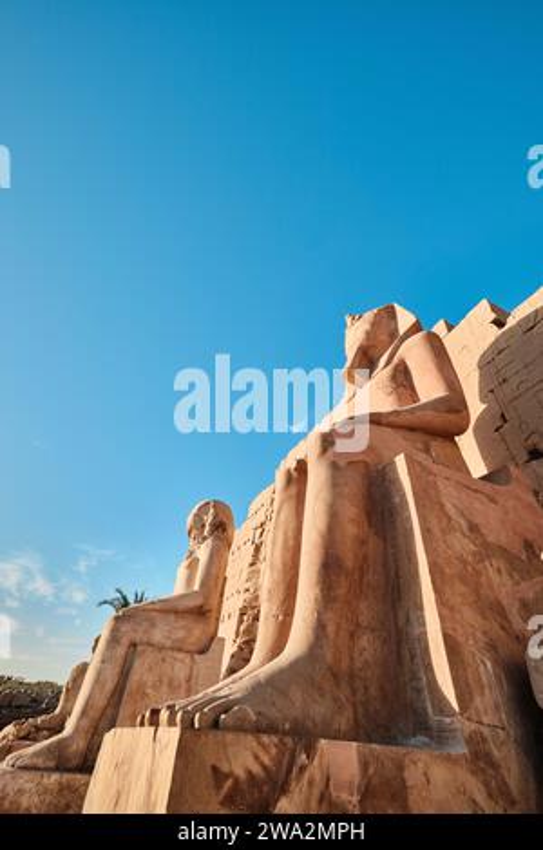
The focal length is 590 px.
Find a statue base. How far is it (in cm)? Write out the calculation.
Pixel: (279, 774)
Edge pixels: (95, 771), (522, 803)
Span in pixels = sqrt((522 - 95)^2 + (803 - 771)^2) = 428 px
Actual span ≈ 240.8 cm
Distance from the camera = focal length * actual span / span in pixels = 590 * 240.8 / 428 = 331.9 cm
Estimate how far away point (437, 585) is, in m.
4.499
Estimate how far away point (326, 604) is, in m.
4.582
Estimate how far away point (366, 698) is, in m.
4.322
